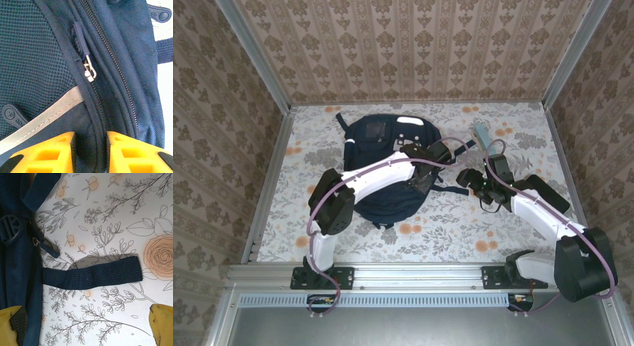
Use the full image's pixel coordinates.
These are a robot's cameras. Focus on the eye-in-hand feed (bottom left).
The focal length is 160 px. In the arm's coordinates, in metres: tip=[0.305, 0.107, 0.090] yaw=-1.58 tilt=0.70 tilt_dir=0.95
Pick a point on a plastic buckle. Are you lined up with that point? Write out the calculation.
Plastic buckle: pixel (11, 228)
Spot straight below the gripper: (129, 284)
Gap right in the picture ≈ -0.125 m
Gap up in the picture ≈ 0.060 m
Picture right, in the arm's axes = (cos(yaw), sin(yaw)) = (cos(-1.58), sin(-1.58)) = (-0.009, -1.000)
Picture up, in the arm's axes = (-sin(yaw), cos(yaw)) = (1.000, -0.009)
Move = gap right × picture right + gap up × picture up = -0.125 × (-0.009, -1.000) + 0.060 × (1.000, -0.009) = (0.061, 0.124) m
New position = tip + move = (0.305, 0.107) + (0.061, 0.124) = (0.366, 0.231) m
Distance to move = √(0.061² + 0.124²) = 0.138 m
Lined up (within 0.02 m)? 0.138 ≥ 0.02, so no
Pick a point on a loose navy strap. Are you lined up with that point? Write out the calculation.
Loose navy strap: pixel (92, 273)
Spot straight below the gripper: (129, 284)
Gap right in the picture ≈ -0.038 m
Gap up in the picture ≈ 0.008 m
Picture right, in the arm's axes = (cos(yaw), sin(yaw)) = (cos(-1.58), sin(-1.58)) = (-0.009, -1.000)
Picture up, in the arm's axes = (-sin(yaw), cos(yaw)) = (1.000, -0.009)
Move = gap right × picture right + gap up × picture up = -0.038 × (-0.009, -1.000) + 0.008 × (1.000, -0.009) = (0.008, 0.038) m
New position = tip + move = (0.305, 0.107) + (0.008, 0.038) = (0.313, 0.145) m
Distance to move = √(0.008² + 0.038²) = 0.039 m
Lined up (within 0.02 m)? 0.039 ≥ 0.02, so no
